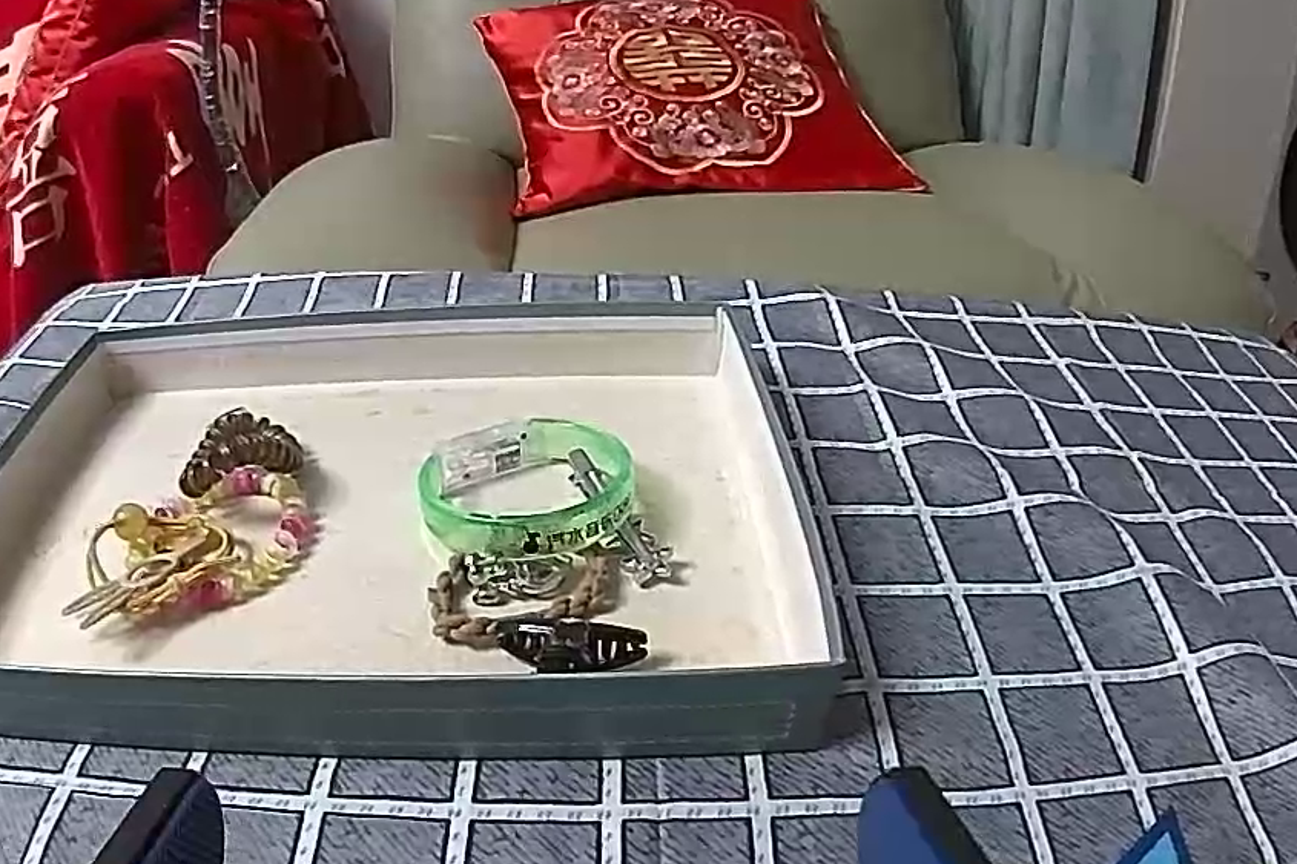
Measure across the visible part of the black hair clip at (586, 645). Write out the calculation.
Actual span: about 4.4 cm
Opposite edges: (498, 645), (646, 645)
Apparent span = 646 - 498 = 148 px
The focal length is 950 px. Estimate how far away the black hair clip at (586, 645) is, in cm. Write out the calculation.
Depth = focal length * actual span / apparent span = 950 * 4.4 / 148 = 28.2 cm
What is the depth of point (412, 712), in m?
0.240
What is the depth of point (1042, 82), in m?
1.027
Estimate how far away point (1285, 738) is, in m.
0.228
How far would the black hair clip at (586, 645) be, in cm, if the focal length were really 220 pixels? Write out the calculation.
Depth = focal length * actual span / apparent span = 220 * 4.4 / 148 = 6.5 cm
